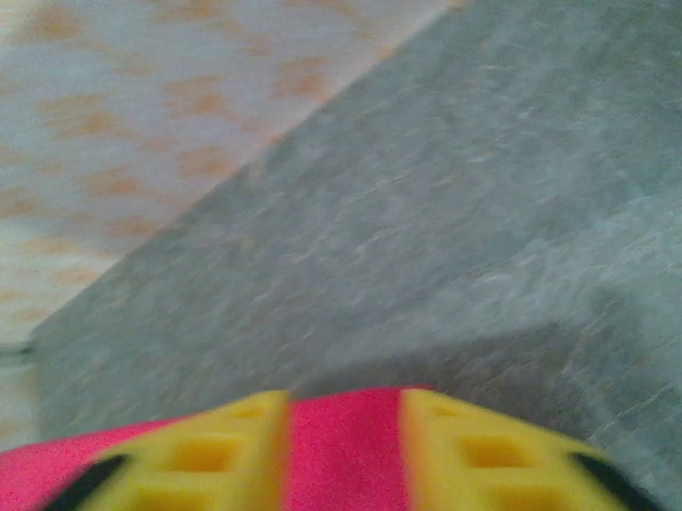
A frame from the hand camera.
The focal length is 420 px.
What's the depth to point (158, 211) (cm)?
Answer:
Depth: 50 cm.
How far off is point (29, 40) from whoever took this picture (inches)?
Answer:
It's 11 in away.
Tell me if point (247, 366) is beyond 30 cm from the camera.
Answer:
yep
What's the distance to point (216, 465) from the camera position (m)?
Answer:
Depth: 0.07 m.
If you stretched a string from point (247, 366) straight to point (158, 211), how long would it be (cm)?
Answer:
I get 22 cm.
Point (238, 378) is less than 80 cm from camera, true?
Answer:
yep
